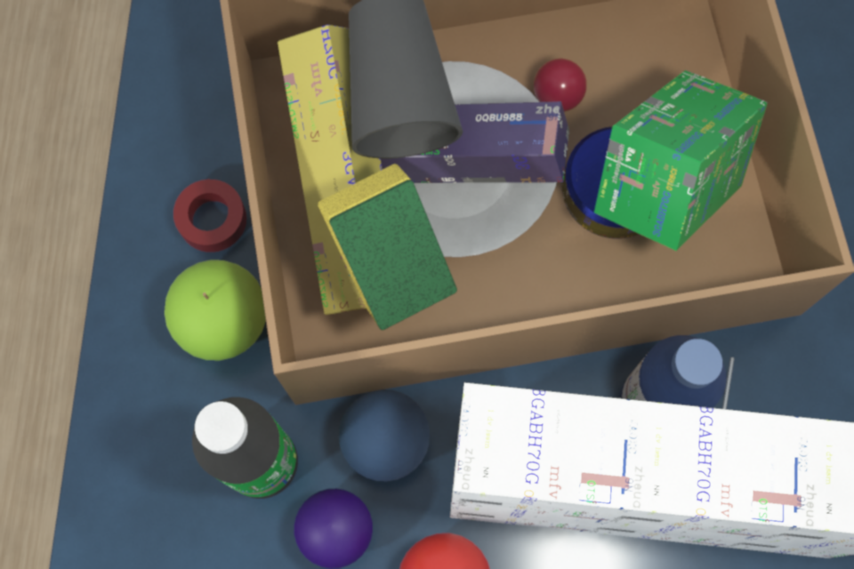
the cup at (x=398, y=82) camera depth - 774 mm
depth of the ball at (x=560, y=83) - 898 mm
camera-to-box at (x=679, y=158) distance - 754 mm
distance camera to the surface at (x=350, y=483) - 859 mm
